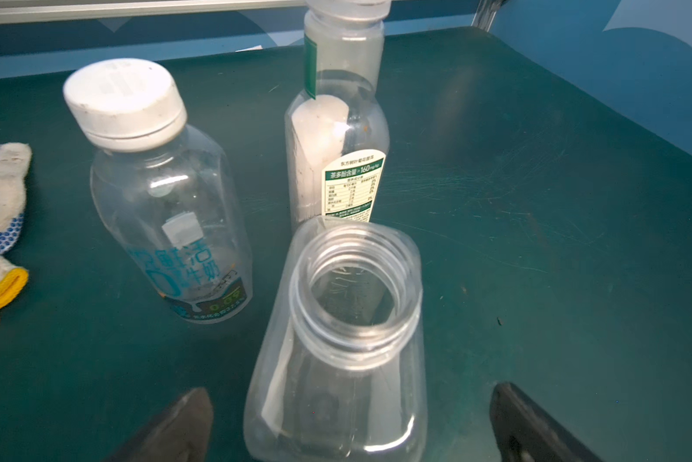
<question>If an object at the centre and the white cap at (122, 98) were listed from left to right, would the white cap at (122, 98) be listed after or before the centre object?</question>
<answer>before</answer>
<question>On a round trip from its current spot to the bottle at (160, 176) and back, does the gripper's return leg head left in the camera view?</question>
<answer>no</answer>
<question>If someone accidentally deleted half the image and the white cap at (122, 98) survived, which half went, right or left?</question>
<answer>right</answer>
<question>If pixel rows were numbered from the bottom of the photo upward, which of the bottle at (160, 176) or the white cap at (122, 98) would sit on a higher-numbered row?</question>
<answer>the white cap</answer>
